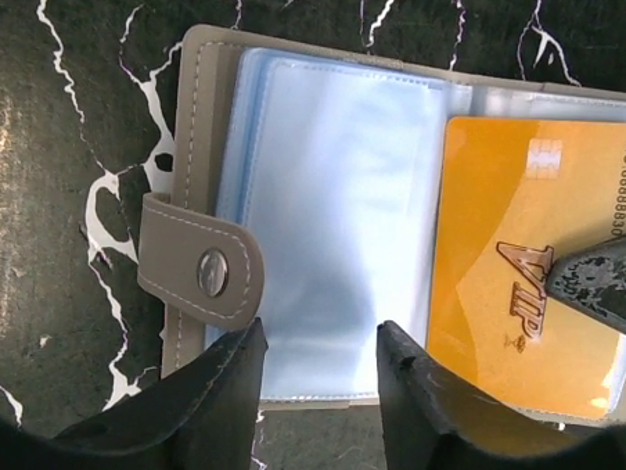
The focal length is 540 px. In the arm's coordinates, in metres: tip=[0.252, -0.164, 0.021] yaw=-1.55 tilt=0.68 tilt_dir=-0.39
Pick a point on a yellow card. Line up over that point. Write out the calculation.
Yellow card: pixel (535, 192)
Going straight down, the gripper lands at: (312, 328)
Offset right in the image ≈ 0.061 m
Offset up in the image ≈ 0.038 m
Image right, in the arm's axes = (cos(yaw), sin(yaw)) = (cos(-1.55), sin(-1.55)) = (0.021, -1.000)
Image up, in the arm's axes = (-sin(yaw), cos(yaw)) = (1.000, 0.021)
Move = offset right × image right + offset up × image up = 0.061 × (0.021, -1.000) + 0.038 × (1.000, 0.021) = (0.039, -0.060) m
New position = tip + move = (0.252, -0.164) + (0.039, -0.060) = (0.291, -0.224) m
Distance to move = √(0.039² + (-0.060)²) = 0.072 m
Lined up already (within 0.02 m)? 0.072 ≥ 0.02, so no
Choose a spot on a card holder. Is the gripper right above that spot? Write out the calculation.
Card holder: pixel (212, 50)
Going straight down, the gripper lands at: (312, 328)
Offset right in the image ≈ -0.023 m
Offset up in the image ≈ 0.073 m
Image right, in the arm's axes = (cos(yaw), sin(yaw)) = (cos(-1.55), sin(-1.55)) = (0.021, -1.000)
Image up, in the arm's axes = (-sin(yaw), cos(yaw)) = (1.000, 0.021)
Move = offset right × image right + offset up × image up = -0.023 × (0.021, -1.000) + 0.073 × (1.000, 0.021) = (0.073, 0.025) m
New position = tip + move = (0.252, -0.164) + (0.073, 0.025) = (0.325, -0.139) m
Distance to move = √(0.073² + 0.025²) = 0.077 m
Lined up (within 0.02 m)? 0.077 ≥ 0.02, so no
